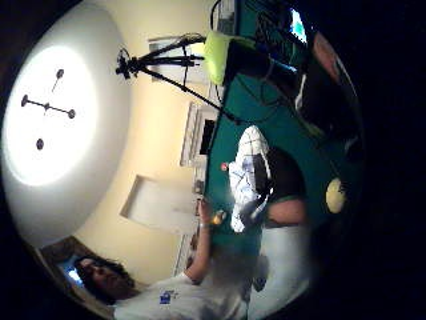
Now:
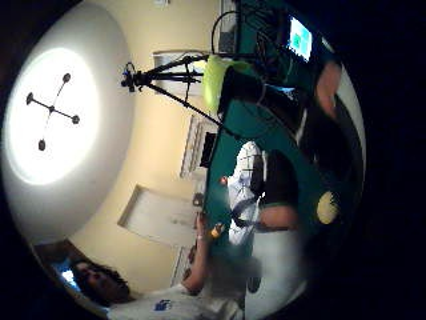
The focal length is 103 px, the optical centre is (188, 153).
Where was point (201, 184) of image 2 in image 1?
[201, 171]
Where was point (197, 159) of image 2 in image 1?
[197, 147]
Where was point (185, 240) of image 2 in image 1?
[187, 227]
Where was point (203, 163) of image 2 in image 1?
[202, 151]
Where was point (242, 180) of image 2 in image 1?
[245, 165]
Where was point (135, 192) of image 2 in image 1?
[135, 182]
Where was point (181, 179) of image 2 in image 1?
[181, 167]
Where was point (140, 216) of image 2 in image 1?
[142, 206]
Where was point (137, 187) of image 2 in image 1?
[138, 177]
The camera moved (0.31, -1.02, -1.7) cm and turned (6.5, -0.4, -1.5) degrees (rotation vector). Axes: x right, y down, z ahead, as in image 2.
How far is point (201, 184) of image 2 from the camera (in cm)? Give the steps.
Match in image 1: (201, 171)
Lens distortion: small
Without the rotation = (201, 171) rotated by (-6.5, 0.4, 1.5) degrees = (201, 184)
Parallax in x = 201 - 201 = 0 px, too small to triangulate
Estimated depth: about 288.6 cm
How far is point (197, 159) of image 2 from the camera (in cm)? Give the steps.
Match in image 1: (197, 147)
Lens distortion: small
Without the rotation = (197, 147) rotated by (-6.5, 0.4, 1.5) degrees = (198, 159)
Parallax in x = 198 - 197 = 1 px, too small to triangulate
Estimated depth: about 293.2 cm
